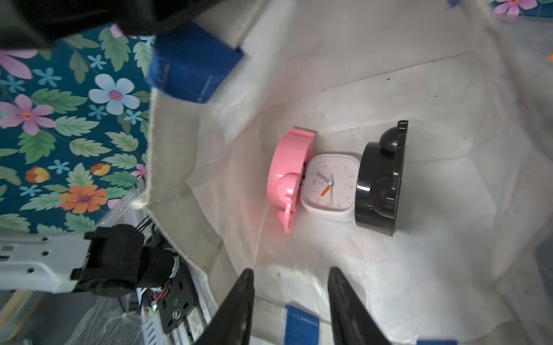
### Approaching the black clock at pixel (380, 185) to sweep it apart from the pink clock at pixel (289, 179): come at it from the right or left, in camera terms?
Left.

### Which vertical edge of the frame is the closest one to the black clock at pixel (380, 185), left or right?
Right.

